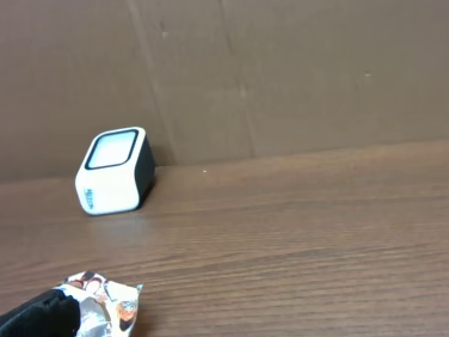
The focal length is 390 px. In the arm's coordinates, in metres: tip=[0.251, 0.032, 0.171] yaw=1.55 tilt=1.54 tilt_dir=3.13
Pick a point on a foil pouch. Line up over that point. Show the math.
Foil pouch: at (108, 298)
Going straight down, the gripper lands: below the picture
Gap right in the picture ≈ -0.185 m
Gap up in the picture ≈ 0.191 m
Picture right, in the arm's axes = (cos(yaw), sin(yaw)) = (cos(1.55), sin(1.55)) = (0.021, 1.000)
Picture up, in the arm's axes = (-sin(yaw), cos(yaw)) = (-1.000, 0.021)
Move = gap right × picture right + gap up × picture up = -0.185 × (0.021, 1.000) + 0.191 × (-1.000, 0.021) = (-0.195, -0.181) m
Target = tip + move = (0.251, 0.032) + (-0.195, -0.181) = (0.056, -0.149) m
Length of the move = √((-0.195)² + (-0.181)²) = 0.266 m
Already lined up (within 0.02 m)? 0.266 ≥ 0.02, so no
